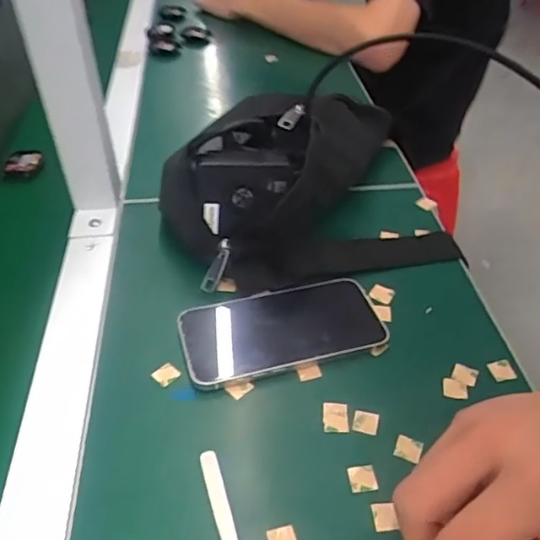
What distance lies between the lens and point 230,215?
1.450ft

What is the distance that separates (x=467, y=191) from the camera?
63.95 inches

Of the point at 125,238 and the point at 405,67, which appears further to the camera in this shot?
the point at 405,67

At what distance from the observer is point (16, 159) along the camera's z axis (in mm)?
594

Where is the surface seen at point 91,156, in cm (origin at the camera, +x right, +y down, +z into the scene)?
(-15.8, -10.1, 48.9)

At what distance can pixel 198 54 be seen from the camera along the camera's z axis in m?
0.866

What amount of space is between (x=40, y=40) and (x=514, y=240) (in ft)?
5.298

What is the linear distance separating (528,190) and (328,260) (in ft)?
4.745

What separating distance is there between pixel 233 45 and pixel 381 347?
0.666m

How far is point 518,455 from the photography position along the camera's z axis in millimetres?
229

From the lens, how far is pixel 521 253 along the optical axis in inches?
68.94

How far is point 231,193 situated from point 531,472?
29.1cm

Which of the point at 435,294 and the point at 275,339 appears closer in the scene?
the point at 275,339

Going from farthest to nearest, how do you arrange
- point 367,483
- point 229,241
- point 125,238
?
point 125,238, point 229,241, point 367,483

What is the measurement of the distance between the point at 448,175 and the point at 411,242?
2.804 feet

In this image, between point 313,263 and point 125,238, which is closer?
point 313,263

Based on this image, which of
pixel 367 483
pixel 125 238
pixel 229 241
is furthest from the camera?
pixel 125 238

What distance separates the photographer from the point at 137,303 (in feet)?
1.777

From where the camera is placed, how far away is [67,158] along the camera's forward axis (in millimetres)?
491

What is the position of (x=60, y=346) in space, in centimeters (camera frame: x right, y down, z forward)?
(-18.7, 6.8, 49.2)

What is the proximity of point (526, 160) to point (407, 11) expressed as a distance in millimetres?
975

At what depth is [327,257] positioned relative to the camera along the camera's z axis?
0.454m

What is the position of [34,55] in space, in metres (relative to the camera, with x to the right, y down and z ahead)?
(-0.184, -0.168, 0.431)
